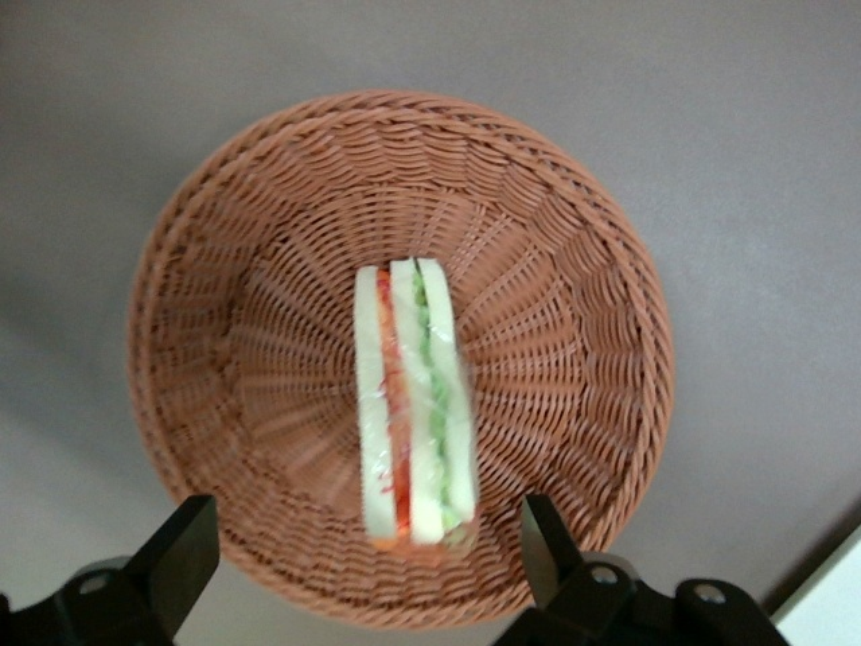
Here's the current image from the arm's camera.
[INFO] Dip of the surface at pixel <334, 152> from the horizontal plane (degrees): 57 deg
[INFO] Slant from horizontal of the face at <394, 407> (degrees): 51 deg
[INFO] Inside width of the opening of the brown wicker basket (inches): 10.7 inches
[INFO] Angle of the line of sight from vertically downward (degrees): 14 deg
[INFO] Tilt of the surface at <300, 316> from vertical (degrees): 87 deg
